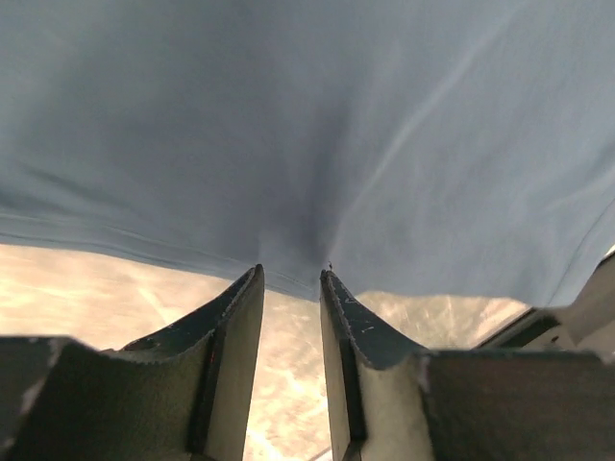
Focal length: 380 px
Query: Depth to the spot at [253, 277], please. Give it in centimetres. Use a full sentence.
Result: Along the camera's viewing axis, the spot at [253, 277] is 13.2 cm out.
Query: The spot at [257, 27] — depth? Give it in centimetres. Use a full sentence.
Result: The camera is separated from the spot at [257, 27] by 11.7 cm.
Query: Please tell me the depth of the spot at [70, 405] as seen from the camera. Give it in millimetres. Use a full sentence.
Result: The spot at [70, 405] is at a depth of 35 mm.
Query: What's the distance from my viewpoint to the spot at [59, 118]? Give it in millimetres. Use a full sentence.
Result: The distance between the lens and the spot at [59, 118] is 117 mm.
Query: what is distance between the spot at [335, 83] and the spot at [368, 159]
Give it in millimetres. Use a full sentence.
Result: A string stretched from the spot at [335, 83] to the spot at [368, 159] would measure 35 mm.
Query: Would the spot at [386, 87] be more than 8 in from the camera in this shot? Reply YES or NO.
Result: NO
